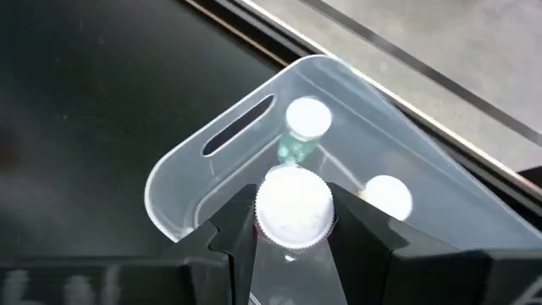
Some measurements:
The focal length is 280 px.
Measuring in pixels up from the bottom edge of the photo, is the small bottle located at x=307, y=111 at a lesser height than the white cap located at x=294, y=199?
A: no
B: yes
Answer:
A
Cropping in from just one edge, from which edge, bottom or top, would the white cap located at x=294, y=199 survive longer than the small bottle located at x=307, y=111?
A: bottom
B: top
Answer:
B
